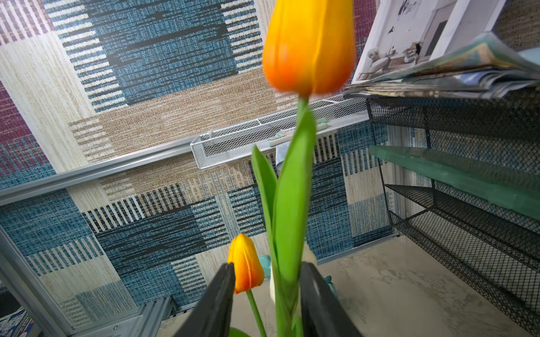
Q1. how far do the fingers have to go forward to get to the tall orange-yellow tulip at (242, 254)
A1. 53 mm.

Q2. Gripper needs to go left or right to reach the tall orange-yellow tulip at (242, 254)?
A2. I'd say left.

